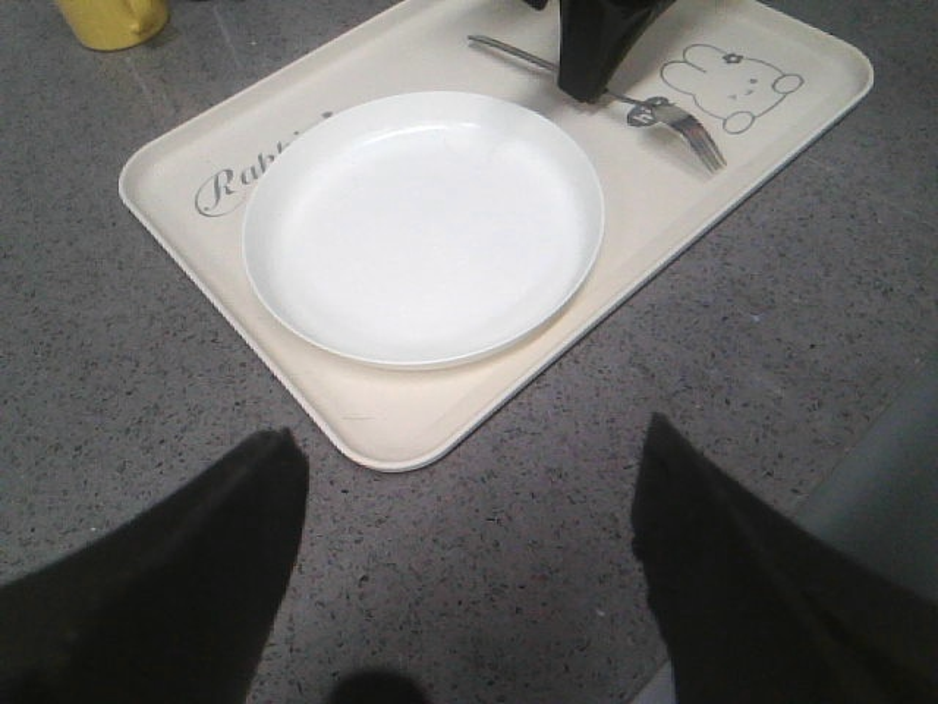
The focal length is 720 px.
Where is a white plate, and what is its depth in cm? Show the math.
Location: (425, 228)
Edges: (244, 230), (601, 230)
Size in pixels = 601 - 244 = 357 px
Actual size ~ 18.0 cm
Distance from the camera = focal length * actual size / size in pixels = 720 * 18.0 / 357 = 36.3 cm
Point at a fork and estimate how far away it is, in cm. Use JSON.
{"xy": [671, 116], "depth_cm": 41.4}
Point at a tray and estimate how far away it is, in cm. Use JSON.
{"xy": [396, 421], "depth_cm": 32.0}
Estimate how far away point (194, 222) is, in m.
0.40
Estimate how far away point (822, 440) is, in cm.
30.4
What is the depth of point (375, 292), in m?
0.36
